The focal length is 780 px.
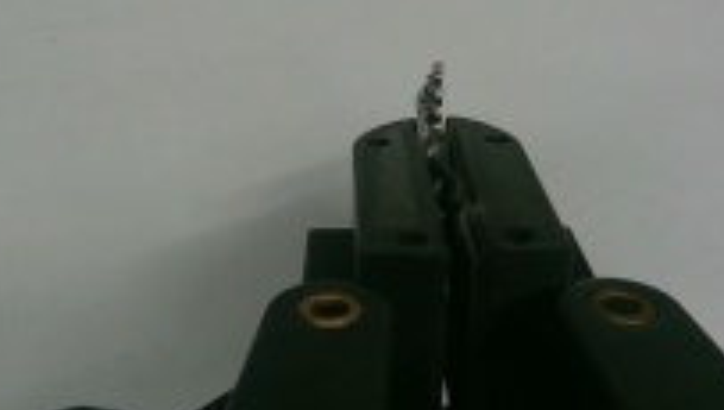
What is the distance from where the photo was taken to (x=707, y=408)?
0.06 metres

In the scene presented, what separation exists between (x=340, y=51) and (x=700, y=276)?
0.290 feet

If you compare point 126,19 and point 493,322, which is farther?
point 126,19

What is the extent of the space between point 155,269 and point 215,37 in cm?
5.8

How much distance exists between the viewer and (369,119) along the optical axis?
16.5 centimetres

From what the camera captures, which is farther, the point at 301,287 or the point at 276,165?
the point at 276,165

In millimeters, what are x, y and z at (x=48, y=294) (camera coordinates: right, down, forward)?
(-59, 17, 145)

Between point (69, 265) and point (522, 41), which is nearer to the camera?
point (69, 265)

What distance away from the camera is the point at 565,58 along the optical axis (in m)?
0.17

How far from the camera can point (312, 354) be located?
0.225 feet

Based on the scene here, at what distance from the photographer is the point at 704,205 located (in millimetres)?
156

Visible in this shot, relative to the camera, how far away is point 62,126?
16.3cm

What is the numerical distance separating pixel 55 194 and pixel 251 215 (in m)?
0.04

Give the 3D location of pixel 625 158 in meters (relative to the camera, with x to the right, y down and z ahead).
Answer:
(0.055, -0.010, 0.162)

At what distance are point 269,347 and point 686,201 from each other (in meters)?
0.12

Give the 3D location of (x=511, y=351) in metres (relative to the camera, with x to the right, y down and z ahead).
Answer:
(0.016, 0.015, 0.082)

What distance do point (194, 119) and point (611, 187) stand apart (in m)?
0.09

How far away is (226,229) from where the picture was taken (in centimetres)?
15.2

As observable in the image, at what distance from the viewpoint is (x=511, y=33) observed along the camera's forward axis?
177 millimetres

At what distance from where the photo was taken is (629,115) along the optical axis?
0.17 meters

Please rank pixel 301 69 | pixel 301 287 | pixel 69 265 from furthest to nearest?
1. pixel 301 69
2. pixel 69 265
3. pixel 301 287

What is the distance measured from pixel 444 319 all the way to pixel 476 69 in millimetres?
101

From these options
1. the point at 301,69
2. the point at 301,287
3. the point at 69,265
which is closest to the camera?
the point at 301,287
